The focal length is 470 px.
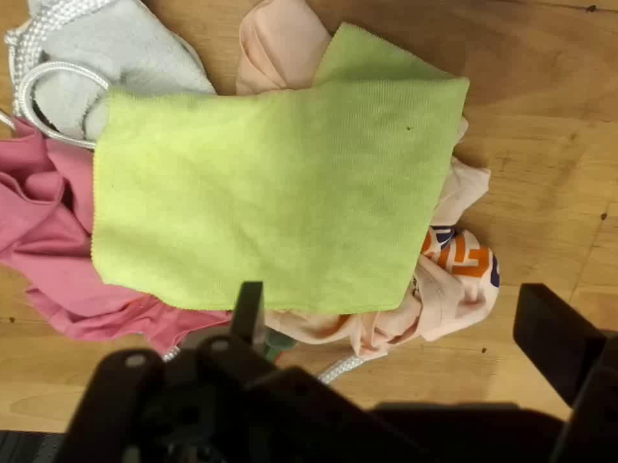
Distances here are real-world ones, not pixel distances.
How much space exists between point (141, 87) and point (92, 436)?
27.5 cm

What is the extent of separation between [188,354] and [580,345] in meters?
0.10

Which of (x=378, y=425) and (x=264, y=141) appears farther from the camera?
(x=264, y=141)

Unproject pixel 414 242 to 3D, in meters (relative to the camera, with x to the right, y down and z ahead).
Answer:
(0.073, 0.008, 0.328)

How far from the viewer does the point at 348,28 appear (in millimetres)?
328

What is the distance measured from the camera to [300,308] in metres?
0.33

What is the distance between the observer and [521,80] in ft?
1.16

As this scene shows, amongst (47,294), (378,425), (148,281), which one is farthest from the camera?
(47,294)

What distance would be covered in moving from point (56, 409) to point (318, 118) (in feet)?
1.42

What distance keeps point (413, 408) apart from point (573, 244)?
0.39m

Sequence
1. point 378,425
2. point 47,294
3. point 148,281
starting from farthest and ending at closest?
point 47,294 > point 148,281 > point 378,425

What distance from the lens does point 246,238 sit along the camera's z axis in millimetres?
324

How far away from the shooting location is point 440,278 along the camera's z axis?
1.164 ft

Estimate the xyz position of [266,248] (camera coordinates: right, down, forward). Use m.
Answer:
(-0.029, 0.012, 0.324)

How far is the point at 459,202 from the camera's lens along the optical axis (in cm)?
36.1

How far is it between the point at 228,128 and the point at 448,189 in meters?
0.16

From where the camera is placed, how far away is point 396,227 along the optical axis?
32.4cm

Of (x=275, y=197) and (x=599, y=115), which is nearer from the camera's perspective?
(x=275, y=197)

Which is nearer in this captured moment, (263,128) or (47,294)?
(263,128)

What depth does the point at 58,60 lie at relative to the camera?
0.30 m

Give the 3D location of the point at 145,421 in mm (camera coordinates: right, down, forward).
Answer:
(-33, 38, 94)

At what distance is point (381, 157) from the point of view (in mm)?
313

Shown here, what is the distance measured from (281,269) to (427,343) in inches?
8.43
